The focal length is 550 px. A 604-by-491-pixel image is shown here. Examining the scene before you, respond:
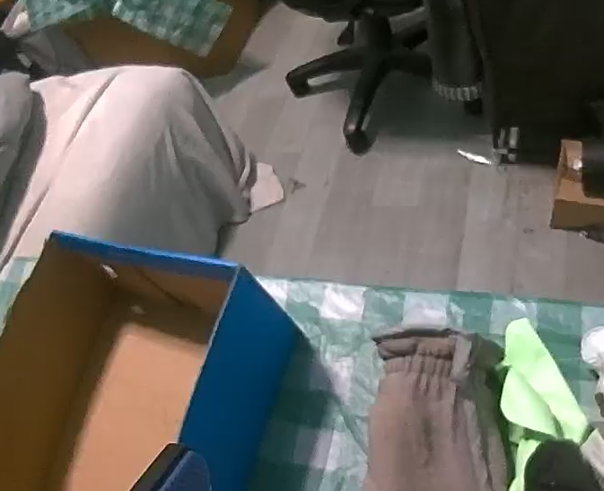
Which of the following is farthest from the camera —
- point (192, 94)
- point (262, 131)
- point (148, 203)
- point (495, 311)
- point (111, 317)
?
point (262, 131)

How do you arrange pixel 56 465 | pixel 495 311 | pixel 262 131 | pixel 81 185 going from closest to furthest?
1. pixel 495 311
2. pixel 56 465
3. pixel 81 185
4. pixel 262 131

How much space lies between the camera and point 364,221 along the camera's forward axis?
139.8 centimetres

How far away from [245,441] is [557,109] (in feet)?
3.373

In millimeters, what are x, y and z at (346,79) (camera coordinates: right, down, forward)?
(125, -527, 1710)

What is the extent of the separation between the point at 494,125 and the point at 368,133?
0.407 m

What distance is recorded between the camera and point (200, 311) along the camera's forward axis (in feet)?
1.674

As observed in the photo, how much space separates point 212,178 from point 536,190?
2.689 ft

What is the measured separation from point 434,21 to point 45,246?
100.4cm

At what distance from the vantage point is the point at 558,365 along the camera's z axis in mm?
372

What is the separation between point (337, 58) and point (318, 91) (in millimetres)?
150

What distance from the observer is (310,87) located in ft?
5.738

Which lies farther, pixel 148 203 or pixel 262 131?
pixel 262 131

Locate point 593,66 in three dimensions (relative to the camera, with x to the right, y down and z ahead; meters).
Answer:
(0.561, -0.375, 0.961)

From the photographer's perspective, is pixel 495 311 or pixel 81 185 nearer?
pixel 495 311

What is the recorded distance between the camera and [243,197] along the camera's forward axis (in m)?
1.531

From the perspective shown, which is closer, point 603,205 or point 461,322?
point 461,322

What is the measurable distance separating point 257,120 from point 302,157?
264 millimetres

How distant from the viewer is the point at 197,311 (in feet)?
1.679

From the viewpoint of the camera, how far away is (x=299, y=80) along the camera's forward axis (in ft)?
5.528

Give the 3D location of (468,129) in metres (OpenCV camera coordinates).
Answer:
(0.442, -0.321, 1.440)

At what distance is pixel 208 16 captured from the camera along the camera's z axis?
1.640 m

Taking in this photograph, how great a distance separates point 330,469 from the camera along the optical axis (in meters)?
0.396
